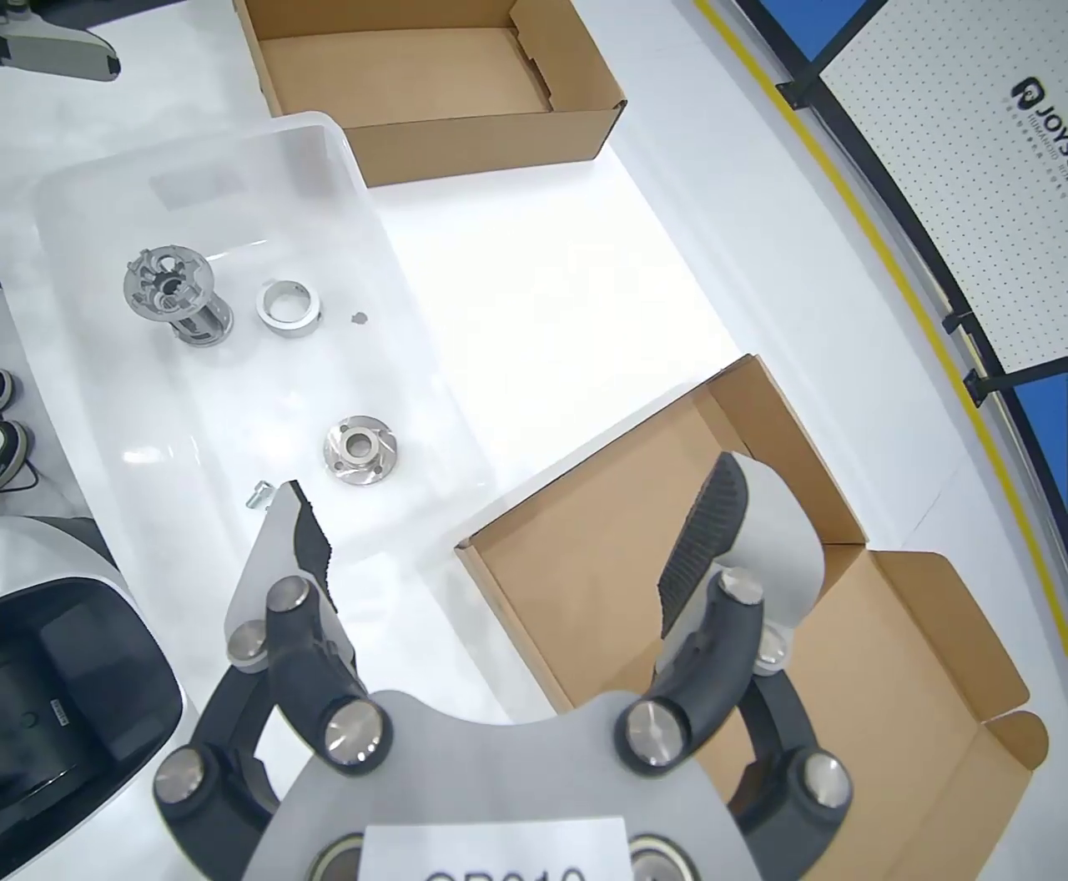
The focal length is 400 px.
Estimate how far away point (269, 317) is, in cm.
31.9
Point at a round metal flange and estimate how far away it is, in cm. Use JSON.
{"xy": [361, 445], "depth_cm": 32.2}
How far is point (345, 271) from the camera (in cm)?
35.4
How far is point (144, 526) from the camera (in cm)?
27.2
